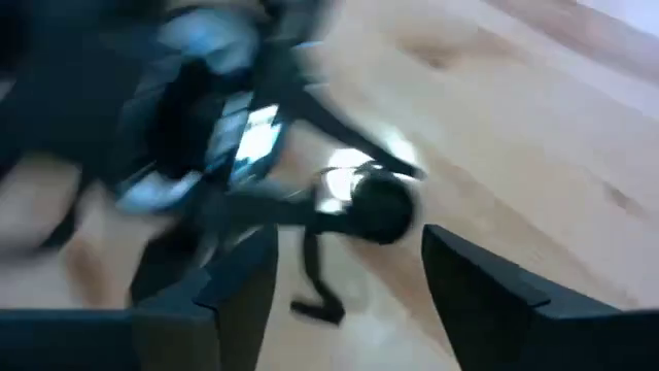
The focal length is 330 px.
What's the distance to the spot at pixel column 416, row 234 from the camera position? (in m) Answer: 0.229
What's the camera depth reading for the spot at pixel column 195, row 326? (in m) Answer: 0.050
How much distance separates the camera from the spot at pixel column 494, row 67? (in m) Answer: 0.237
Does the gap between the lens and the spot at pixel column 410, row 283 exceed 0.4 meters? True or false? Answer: false
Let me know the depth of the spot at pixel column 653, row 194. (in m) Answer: 0.189
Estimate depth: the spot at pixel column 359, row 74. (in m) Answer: 0.274
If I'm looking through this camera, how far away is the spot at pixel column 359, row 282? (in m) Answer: 0.233
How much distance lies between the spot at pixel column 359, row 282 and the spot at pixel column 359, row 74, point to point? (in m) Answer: 0.163
